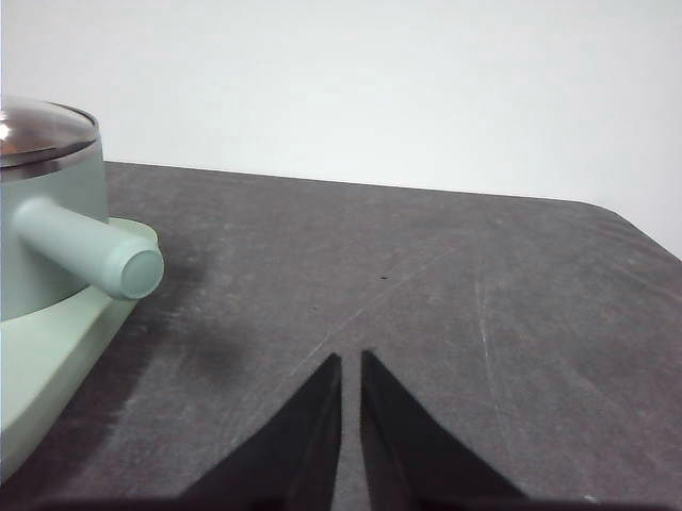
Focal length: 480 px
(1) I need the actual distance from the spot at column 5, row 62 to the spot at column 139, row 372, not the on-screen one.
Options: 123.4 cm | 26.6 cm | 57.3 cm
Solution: 57.3 cm
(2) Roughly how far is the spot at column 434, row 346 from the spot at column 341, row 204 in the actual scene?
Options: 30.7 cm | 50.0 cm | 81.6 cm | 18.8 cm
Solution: 30.7 cm
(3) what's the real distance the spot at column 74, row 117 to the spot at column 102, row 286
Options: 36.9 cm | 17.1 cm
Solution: 17.1 cm
